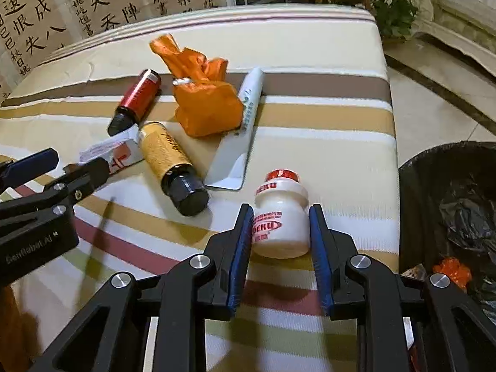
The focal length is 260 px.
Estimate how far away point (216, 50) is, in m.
0.257
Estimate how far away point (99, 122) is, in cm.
20.6
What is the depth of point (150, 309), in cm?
6.2
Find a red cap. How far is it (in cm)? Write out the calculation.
Pixel: (281, 173)
Endpoints: (267, 175), (298, 176)
Size in the image = sqrt((298 - 267)^2 + (176 - 175)^2) = 31 px
True size: about 1.5 cm
Depth = focal length * true size / size in the image = 260 * 1.5 / 31 = 12.6 cm
